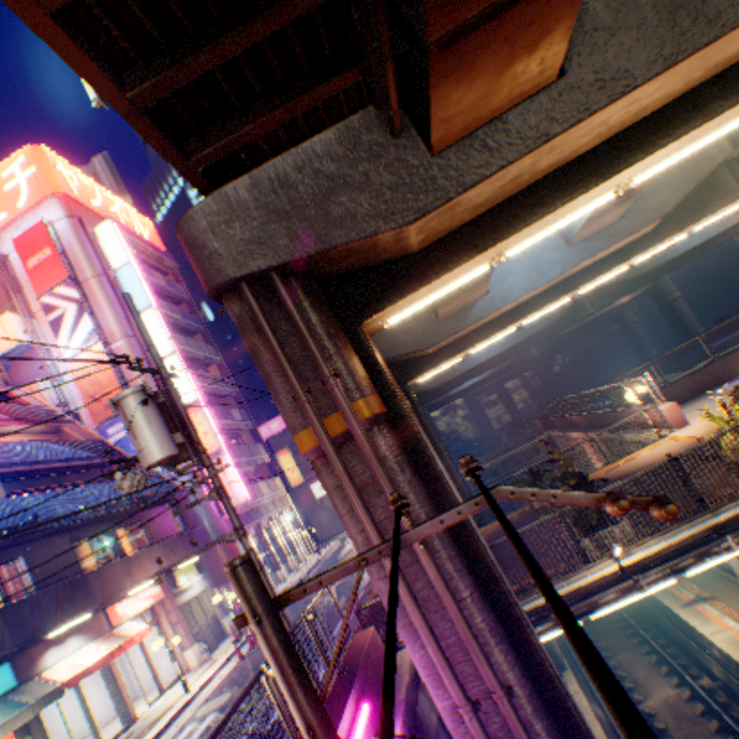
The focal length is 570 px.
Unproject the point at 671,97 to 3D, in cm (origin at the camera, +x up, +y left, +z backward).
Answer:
(435, -478, -1001)

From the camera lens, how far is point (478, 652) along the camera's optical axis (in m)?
8.51

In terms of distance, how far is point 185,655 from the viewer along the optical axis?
23.4 meters

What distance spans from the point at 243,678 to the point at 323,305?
15026 mm

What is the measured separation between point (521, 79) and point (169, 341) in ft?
101

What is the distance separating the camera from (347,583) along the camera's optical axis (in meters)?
26.6

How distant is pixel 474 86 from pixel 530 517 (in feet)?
48.7

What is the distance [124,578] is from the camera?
797 inches

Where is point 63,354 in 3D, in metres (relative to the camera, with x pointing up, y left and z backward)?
(0.91, 18.81, -33.27)

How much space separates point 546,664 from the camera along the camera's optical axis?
31.1 ft

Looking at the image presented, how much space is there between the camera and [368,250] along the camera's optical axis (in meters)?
9.62

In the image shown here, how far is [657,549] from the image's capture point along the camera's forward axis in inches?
493

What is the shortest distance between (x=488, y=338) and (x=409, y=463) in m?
15.3

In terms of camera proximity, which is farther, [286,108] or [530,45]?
[286,108]

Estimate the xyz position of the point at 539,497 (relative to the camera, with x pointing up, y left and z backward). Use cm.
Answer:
(-84, -108, -387)

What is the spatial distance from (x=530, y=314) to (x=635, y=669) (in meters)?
14.1

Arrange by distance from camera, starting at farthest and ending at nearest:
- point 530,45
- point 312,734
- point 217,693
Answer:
point 217,693
point 530,45
point 312,734

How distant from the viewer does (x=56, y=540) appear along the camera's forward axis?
19784 mm

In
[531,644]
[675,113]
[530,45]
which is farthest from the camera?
[675,113]

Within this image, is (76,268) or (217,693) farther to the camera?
(76,268)

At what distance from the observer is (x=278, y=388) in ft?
31.3

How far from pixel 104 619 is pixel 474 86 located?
2063 cm

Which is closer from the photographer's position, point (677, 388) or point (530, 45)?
point (530, 45)
